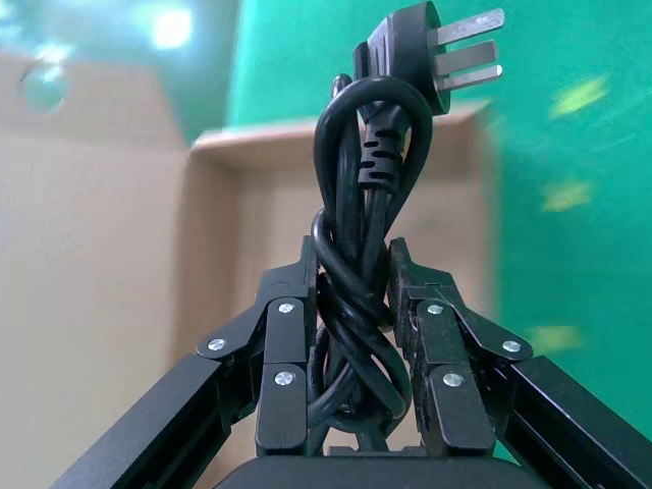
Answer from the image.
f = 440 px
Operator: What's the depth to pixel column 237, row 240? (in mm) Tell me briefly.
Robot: Measured from the camera, pixel column 237, row 240 is 302 mm away.
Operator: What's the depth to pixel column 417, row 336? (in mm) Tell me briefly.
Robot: Measured from the camera, pixel column 417, row 336 is 111 mm away.
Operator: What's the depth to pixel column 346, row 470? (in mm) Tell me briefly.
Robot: Measured from the camera, pixel column 346, row 470 is 68 mm away.
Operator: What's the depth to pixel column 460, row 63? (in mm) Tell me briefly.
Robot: Measured from the camera, pixel column 460, row 63 is 132 mm away.
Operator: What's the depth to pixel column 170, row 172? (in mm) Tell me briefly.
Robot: Measured from the camera, pixel column 170, row 172 is 269 mm away.
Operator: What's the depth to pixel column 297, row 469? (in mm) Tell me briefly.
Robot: Measured from the camera, pixel column 297, row 469 is 69 mm away.
